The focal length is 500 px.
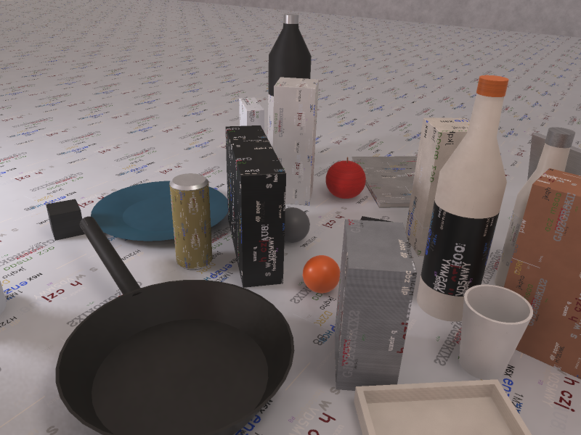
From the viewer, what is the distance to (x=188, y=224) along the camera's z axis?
686 millimetres

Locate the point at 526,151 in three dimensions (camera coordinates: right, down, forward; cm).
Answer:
(59.0, -16.6, 124.3)

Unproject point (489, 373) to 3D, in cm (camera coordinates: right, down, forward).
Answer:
(21.8, 17.1, 54.4)

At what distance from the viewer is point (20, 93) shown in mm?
1588

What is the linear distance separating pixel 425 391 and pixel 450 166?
0.251 meters

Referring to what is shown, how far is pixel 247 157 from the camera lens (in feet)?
2.188

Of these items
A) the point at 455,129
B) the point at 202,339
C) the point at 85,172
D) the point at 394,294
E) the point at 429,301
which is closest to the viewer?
the point at 394,294

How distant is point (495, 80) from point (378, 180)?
506 millimetres

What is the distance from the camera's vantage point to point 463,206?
56.7cm

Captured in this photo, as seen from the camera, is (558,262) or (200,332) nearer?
(558,262)

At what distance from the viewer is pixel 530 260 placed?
1.791ft

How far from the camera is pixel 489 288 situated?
0.561 m

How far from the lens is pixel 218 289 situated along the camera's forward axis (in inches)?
24.45

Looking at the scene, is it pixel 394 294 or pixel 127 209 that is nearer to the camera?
pixel 394 294

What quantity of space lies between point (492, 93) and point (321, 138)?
772 millimetres

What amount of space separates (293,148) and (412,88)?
1.103 metres

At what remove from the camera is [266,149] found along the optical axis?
0.697 meters
